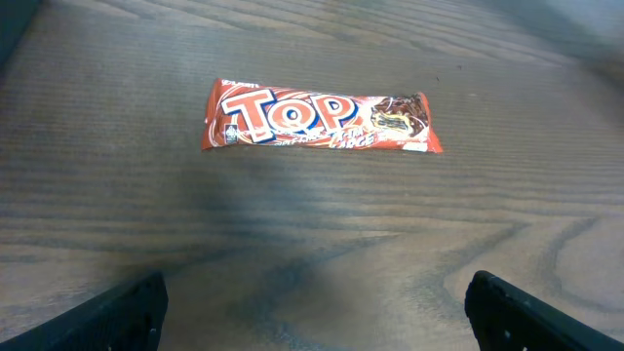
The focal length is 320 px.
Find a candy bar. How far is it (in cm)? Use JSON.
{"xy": [317, 123], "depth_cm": 21.8}
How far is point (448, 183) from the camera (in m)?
0.245
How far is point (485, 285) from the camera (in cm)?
8.5
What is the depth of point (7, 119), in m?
0.180
